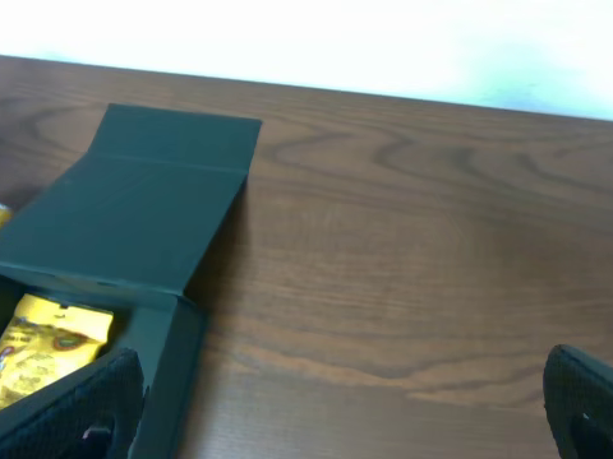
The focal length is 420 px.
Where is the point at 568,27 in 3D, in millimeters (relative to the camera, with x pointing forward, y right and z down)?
(410, 275, -212)

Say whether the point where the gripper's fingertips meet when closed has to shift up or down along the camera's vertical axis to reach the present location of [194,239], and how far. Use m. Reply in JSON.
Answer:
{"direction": "up", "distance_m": 0.025}

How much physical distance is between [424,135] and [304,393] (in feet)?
1.060

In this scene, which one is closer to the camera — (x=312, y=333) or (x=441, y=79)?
(x=312, y=333)

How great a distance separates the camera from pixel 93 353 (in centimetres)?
40.2

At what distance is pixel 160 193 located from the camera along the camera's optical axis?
0.464 m

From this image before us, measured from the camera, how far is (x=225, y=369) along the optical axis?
409 millimetres

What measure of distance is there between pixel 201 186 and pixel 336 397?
26.6 cm

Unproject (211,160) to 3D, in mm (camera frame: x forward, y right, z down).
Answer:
(504, -112, -83)

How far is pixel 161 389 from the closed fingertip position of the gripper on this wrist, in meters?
0.305

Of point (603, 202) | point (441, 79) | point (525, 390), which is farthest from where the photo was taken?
point (441, 79)

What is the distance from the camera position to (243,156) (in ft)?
1.649

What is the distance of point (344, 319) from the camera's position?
41.8 centimetres

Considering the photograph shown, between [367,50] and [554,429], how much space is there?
478mm

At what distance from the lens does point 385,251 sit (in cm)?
44.2

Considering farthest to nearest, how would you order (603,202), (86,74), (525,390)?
(86,74) → (603,202) → (525,390)

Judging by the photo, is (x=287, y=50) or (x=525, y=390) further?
(x=287, y=50)

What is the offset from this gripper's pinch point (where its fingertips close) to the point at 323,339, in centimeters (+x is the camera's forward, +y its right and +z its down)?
(31.7, 1.1, 7.5)

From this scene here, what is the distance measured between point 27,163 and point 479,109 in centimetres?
56.0

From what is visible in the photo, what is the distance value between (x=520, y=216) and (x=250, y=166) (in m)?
0.314

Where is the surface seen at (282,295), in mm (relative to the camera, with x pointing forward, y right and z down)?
(433, -23, 68)

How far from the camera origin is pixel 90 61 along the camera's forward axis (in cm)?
58.7

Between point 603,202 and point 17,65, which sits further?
point 17,65

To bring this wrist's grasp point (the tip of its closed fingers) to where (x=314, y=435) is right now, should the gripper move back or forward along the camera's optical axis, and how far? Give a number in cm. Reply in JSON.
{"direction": "forward", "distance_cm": 28.4}

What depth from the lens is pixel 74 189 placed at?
46.4 cm

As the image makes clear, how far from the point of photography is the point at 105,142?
0.525 metres

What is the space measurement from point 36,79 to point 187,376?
1.501 feet
